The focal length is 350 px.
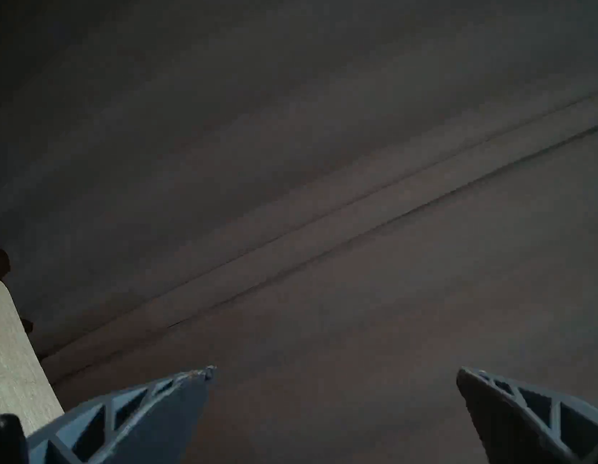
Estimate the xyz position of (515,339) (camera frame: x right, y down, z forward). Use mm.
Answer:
(463, 223, 667)

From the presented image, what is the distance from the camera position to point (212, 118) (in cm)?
81.5

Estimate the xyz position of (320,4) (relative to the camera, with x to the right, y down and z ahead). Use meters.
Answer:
(0.041, -0.508, 0.774)

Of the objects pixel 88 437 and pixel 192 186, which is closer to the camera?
pixel 88 437

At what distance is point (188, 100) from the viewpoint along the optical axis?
2.712 ft

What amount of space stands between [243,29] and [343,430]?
37.19 inches

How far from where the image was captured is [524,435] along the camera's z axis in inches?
2.55

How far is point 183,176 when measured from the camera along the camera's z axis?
0.83 metres

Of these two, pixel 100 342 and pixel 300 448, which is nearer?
pixel 300 448

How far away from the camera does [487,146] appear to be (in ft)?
2.28

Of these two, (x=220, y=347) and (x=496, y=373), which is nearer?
(x=496, y=373)

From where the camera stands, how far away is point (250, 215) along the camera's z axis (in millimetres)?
796

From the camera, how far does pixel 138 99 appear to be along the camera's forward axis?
85.4 cm

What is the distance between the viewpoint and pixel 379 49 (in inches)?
29.43

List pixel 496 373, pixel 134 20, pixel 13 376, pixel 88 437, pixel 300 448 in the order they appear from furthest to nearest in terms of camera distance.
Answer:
1. pixel 134 20
2. pixel 300 448
3. pixel 496 373
4. pixel 13 376
5. pixel 88 437

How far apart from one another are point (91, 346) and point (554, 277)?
114.0 cm

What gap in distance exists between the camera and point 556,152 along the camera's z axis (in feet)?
2.18

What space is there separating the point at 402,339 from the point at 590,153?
1.886 ft

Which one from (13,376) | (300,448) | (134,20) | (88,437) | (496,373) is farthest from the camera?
(134,20)

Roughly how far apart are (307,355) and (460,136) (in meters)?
0.58

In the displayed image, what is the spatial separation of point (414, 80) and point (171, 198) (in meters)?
0.60

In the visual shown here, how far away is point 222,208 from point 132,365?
47.4cm

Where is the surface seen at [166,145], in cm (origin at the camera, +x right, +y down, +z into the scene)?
(-30.6, -20.2, 83.6)
